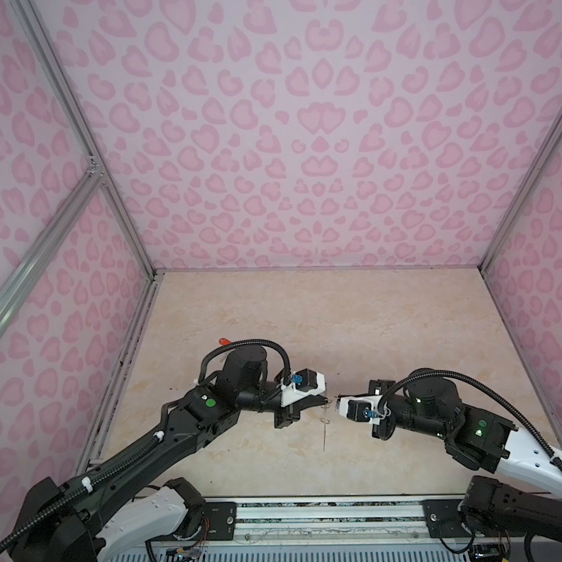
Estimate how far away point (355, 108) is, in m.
0.867
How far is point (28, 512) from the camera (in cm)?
41.2
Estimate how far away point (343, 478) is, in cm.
80.7
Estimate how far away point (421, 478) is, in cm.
80.8
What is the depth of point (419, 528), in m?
0.743
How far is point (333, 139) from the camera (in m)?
0.927
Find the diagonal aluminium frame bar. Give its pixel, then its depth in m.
(92, 178), 0.900 m
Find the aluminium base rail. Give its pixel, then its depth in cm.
(381, 521), 75.9 cm
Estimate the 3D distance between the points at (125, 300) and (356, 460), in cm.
84.4
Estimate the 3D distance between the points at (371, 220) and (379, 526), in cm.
82.5
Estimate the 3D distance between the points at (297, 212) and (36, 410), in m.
0.828
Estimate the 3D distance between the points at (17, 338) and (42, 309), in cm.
8.6
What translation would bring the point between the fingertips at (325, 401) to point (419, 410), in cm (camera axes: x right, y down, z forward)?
13.9, -2.8, -14.3
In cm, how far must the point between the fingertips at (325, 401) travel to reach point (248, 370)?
20.5
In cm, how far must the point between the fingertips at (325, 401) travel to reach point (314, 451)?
21.9
